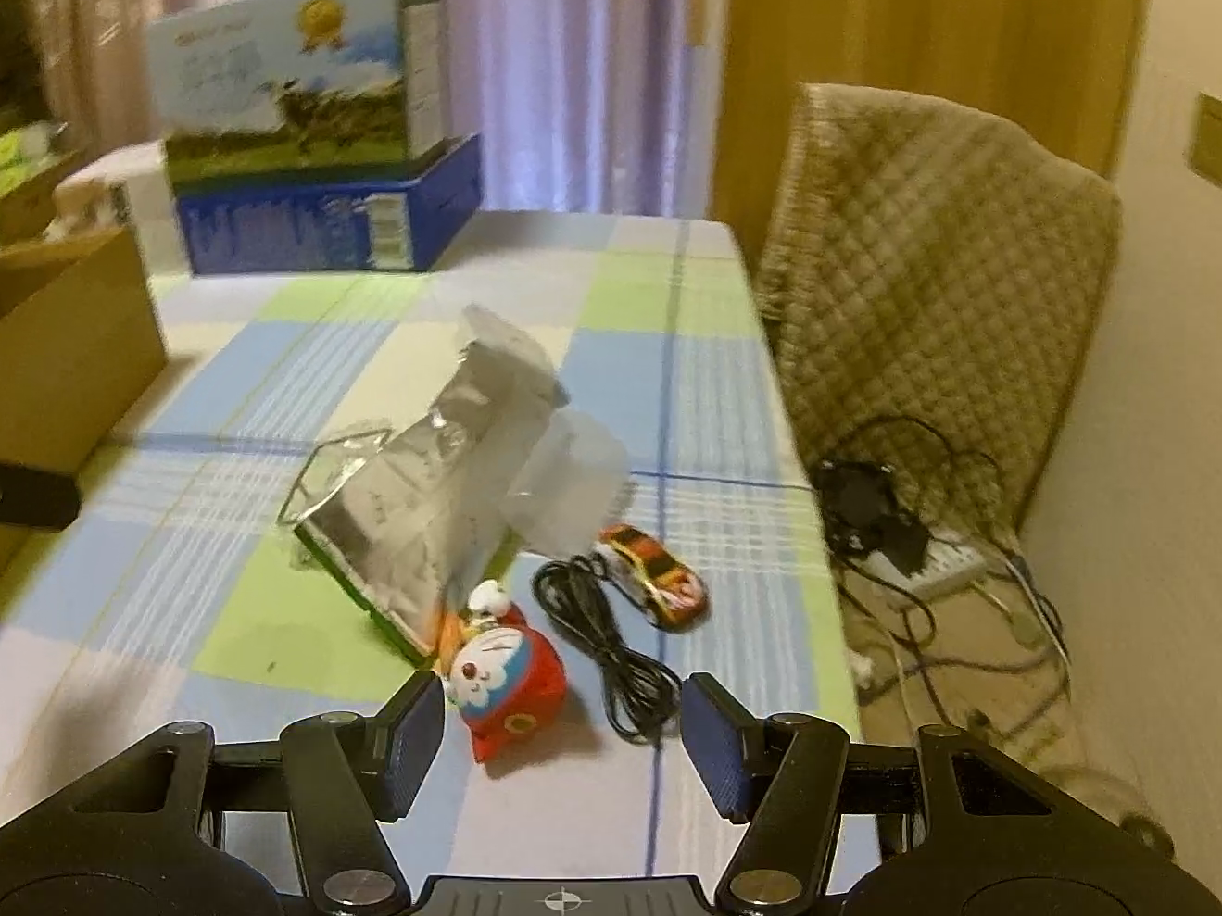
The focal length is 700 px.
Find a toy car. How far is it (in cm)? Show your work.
Pixel: (637, 564)
Opposite edges: (604, 529), (695, 619)
Size in the image = √((695 − 604)² + (619 − 529)²) = 128 px
Actual size ≈ 6.5 cm
Distance from the camera = focal length × actual size ÷ size in the image = 700 × 6.5 ÷ 128 = 35.5 cm
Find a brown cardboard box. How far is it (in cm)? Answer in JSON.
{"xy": [41, 342], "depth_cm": 35.4}
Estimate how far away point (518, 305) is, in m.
0.573
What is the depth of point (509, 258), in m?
0.649
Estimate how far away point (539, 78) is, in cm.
133.8
